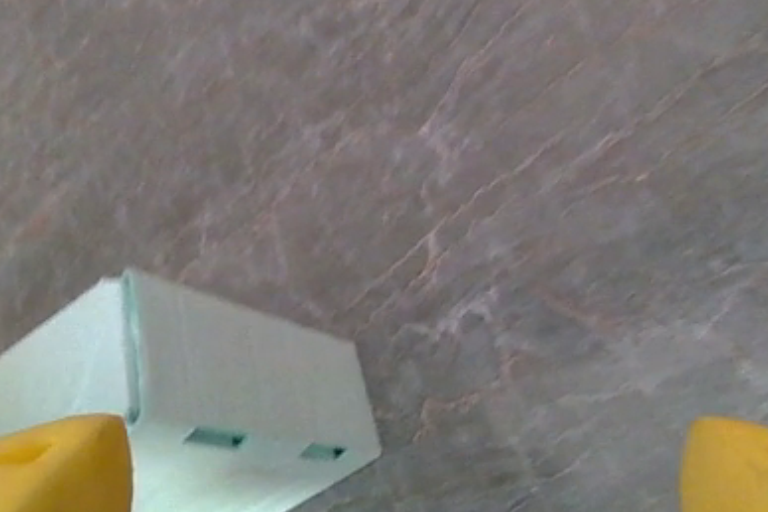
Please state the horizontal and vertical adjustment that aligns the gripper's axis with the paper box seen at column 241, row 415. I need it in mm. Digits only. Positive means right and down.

(-44, 79)

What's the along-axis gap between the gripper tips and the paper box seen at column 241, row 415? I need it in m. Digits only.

0.087

